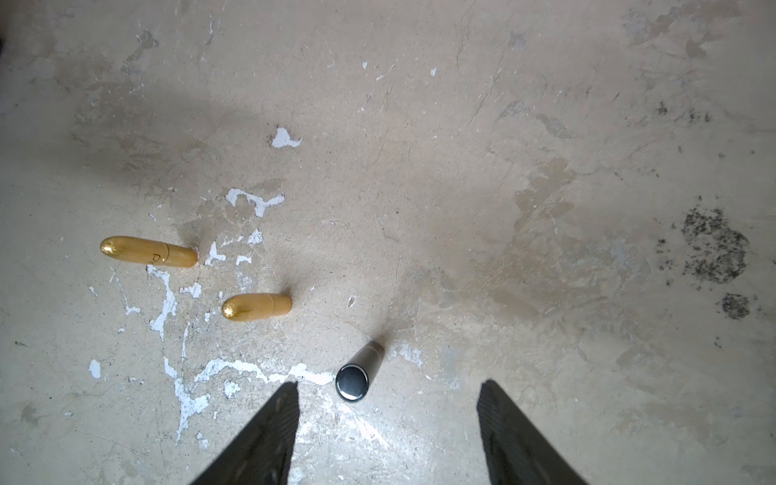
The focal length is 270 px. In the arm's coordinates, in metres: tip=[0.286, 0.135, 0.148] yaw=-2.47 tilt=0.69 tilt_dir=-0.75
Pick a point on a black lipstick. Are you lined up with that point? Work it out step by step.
Black lipstick: at (358, 371)
Going straight down, the gripper lands at: (406, 344)
Offset right in the picture ≈ -0.024 m
Offset up in the picture ≈ -0.006 m
Picture right, in the arm's axes = (cos(yaw), sin(yaw)) = (cos(-2.47), sin(-2.47)) = (-0.783, -0.622)
Picture up, in the arm's axes = (-sin(yaw), cos(yaw)) = (0.622, -0.783)
Move = offset right · picture right + offset up · picture up = -0.024 · (-0.783, -0.622) + (-0.006) · (0.622, -0.783) = (0.015, 0.020) m
Goal = tip + move = (0.286, 0.135) + (0.015, 0.020) = (0.301, 0.155) m
Length of the move = √(0.015² + 0.020²) = 0.025 m
Lined up (within 0.02 m)? 0.025 ≥ 0.02, so no
